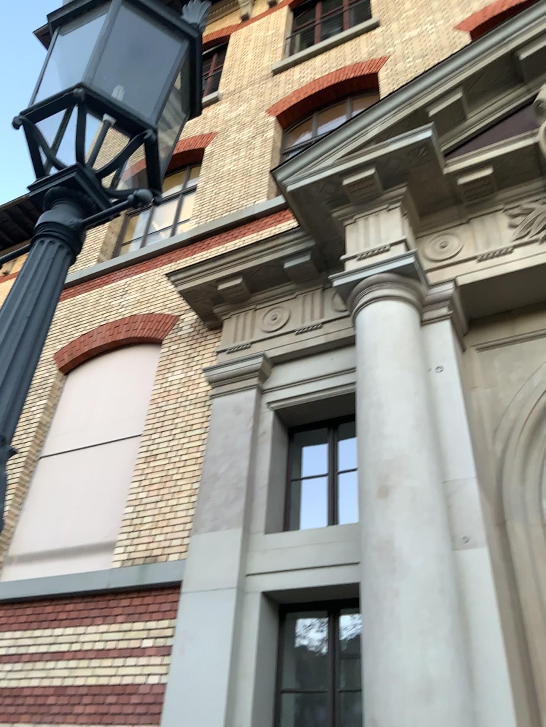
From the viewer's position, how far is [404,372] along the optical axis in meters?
4.49

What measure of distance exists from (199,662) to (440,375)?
2.83 metres

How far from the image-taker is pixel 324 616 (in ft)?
15.6

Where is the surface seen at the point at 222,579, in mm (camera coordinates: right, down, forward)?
(-404, 1803, 4895)

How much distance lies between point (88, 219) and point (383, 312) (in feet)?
11.5

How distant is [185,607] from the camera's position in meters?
4.79

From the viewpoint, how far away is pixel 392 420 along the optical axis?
4203 mm

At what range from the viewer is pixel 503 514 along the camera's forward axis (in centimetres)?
431

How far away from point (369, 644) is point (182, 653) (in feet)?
5.98

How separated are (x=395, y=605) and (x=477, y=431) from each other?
1870 mm

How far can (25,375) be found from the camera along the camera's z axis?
1336 millimetres

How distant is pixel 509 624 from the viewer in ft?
12.7

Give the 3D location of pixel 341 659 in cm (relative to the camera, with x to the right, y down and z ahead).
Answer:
(52, 229, 459)

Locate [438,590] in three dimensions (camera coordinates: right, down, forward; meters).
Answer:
(0.96, 1.35, 3.50)

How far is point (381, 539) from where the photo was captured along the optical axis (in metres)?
3.70

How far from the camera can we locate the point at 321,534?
15.9 ft
